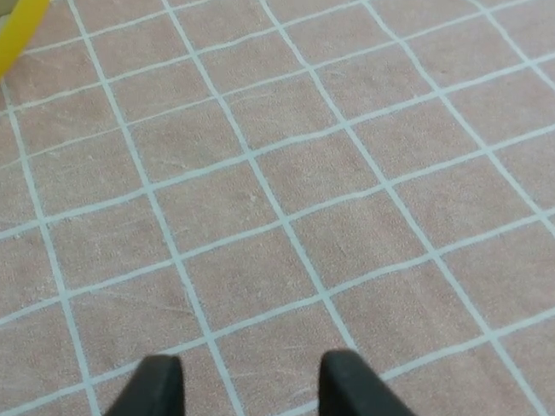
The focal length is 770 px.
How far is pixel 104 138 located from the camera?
0.36 meters

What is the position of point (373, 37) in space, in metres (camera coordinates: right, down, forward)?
(0.048, -0.086, 0.392)

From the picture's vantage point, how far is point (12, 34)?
1.106ft

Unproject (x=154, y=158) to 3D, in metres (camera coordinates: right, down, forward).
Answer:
(-0.056, -0.023, 0.348)

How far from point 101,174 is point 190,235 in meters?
0.06

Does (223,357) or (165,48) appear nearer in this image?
(223,357)

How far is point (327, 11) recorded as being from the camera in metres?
0.41

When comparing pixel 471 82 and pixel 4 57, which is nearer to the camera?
pixel 4 57

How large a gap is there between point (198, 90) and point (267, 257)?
105 millimetres

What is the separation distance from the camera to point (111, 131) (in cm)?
35.8

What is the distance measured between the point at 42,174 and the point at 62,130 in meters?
0.03

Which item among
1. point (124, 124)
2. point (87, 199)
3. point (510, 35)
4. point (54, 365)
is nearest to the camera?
point (54, 365)

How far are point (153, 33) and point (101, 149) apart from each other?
85mm

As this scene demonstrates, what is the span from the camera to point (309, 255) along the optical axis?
0.31 m

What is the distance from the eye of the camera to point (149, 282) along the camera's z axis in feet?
1.01

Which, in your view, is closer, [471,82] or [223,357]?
[223,357]

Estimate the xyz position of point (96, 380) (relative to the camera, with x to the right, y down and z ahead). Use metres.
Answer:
(-0.067, 0.064, 0.281)

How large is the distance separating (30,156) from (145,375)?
0.27m

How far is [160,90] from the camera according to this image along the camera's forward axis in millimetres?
376

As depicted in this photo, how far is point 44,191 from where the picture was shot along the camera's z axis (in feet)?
1.10

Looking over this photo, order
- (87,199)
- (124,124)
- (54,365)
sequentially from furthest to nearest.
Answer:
(124,124) > (87,199) > (54,365)

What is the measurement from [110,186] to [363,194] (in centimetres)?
11.1

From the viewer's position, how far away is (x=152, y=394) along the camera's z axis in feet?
0.33
